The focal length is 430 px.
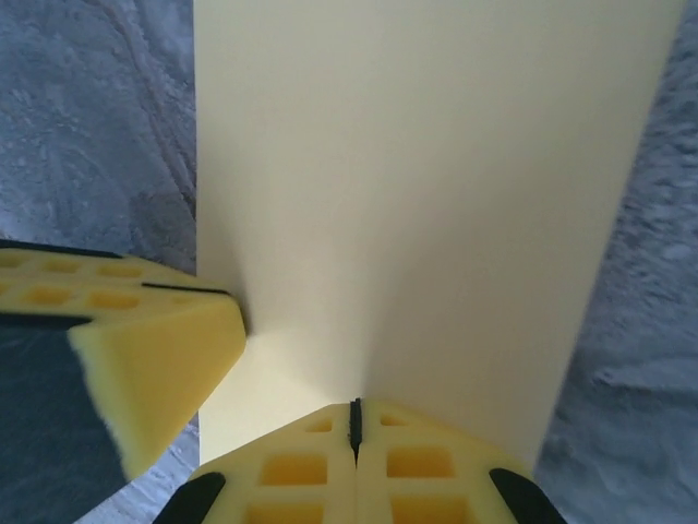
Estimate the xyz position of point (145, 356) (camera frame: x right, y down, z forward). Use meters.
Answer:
(-0.040, 0.018, 0.083)

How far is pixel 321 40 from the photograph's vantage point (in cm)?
8.2

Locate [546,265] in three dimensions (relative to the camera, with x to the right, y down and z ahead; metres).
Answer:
(0.033, 0.001, 0.072)

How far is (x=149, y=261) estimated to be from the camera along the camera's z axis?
0.389 ft

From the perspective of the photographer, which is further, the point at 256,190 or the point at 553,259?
the point at 256,190

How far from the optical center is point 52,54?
0.12 metres

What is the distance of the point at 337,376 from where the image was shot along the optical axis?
0.10 metres

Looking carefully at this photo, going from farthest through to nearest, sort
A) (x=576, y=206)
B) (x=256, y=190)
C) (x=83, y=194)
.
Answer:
(x=83, y=194) → (x=256, y=190) → (x=576, y=206)

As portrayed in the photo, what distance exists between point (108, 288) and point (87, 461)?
35 mm

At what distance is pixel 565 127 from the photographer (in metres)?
0.07

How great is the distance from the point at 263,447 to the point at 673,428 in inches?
2.67

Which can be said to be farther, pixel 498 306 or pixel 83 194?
pixel 83 194

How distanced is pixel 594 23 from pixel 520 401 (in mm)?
64

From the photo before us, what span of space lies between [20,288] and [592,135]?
0.357ft

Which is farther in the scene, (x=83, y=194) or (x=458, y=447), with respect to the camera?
(x=83, y=194)

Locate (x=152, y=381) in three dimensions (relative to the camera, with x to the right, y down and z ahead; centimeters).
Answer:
(-4.0, 2.4, 8.5)

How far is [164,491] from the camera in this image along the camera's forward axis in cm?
15.8

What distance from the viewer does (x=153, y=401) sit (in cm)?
8.5

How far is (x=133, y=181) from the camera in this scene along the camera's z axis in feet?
0.39

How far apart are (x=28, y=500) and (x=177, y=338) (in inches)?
1.50

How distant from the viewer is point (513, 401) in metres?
0.08

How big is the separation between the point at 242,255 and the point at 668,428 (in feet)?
0.30

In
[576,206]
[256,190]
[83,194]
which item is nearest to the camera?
[576,206]
